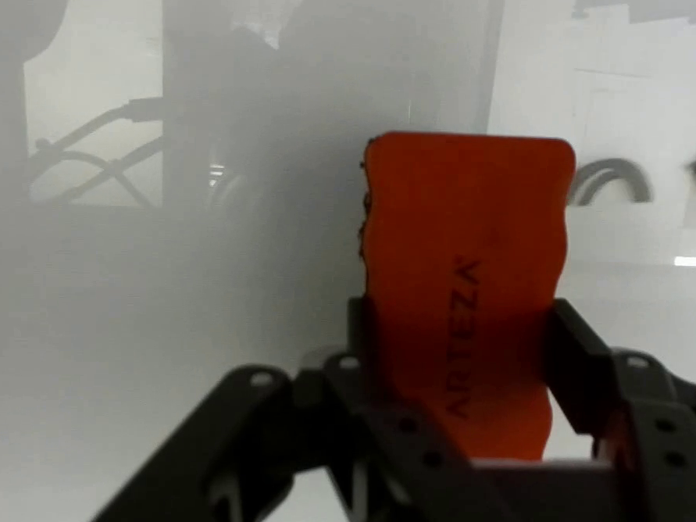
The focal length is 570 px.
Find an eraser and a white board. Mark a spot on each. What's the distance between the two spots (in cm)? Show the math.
Eraser: at (467, 222), depth ≈ 14.7 cm
White board: at (81, 339), depth ≈ 19.8 cm
Difference in the image plane ≈ 12.8 cm
Depth difference = 19.8 - 14.7 = 5.1 cm
Distance = sqrt(difference in the image plane^2 + depth difference^2) = sqrt(12.8^2 + 5.1^2) = 13.8 cm
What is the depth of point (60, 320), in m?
0.195
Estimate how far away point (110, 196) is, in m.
0.185
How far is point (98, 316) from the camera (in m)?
0.196
